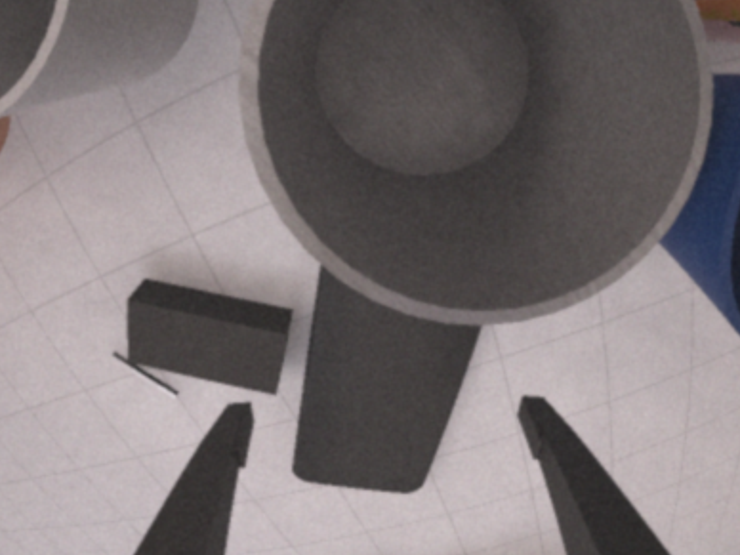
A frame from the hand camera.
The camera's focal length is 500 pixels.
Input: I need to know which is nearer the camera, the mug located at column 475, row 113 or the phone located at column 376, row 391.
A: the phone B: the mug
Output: B
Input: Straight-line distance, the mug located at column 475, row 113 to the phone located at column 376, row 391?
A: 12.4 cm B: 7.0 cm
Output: A
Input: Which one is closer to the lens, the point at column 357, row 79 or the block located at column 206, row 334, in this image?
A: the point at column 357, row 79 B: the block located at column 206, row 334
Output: A
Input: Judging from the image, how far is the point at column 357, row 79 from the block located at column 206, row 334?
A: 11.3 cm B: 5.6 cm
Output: A
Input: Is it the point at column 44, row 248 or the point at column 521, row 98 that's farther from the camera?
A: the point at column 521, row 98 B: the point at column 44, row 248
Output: B
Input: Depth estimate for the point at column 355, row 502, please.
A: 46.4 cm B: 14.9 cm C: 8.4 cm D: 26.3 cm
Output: D
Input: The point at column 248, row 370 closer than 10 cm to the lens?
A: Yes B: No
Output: B
